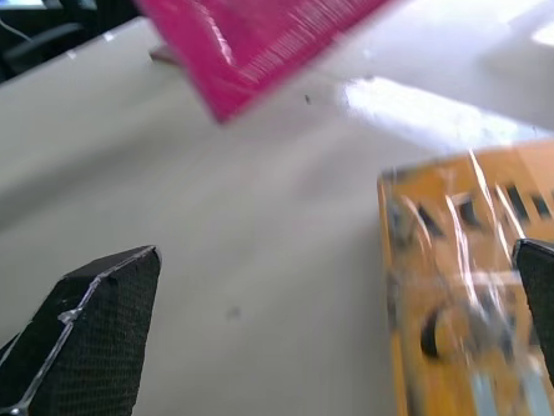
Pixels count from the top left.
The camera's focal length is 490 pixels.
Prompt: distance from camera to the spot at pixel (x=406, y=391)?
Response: 6.7 in

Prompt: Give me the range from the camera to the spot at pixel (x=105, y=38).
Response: 29.9 in

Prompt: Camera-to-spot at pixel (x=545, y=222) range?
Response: 8.0 in

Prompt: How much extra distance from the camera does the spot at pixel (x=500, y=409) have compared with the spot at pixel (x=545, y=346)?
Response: 2.7 in

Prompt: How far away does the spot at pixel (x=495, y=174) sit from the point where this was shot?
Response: 9.1 in

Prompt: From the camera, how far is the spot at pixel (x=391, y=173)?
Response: 10.1 in

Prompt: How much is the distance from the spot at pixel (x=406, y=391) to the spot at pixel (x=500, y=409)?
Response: 1.2 in

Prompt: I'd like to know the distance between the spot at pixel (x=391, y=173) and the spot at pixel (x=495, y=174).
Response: 2.0 in

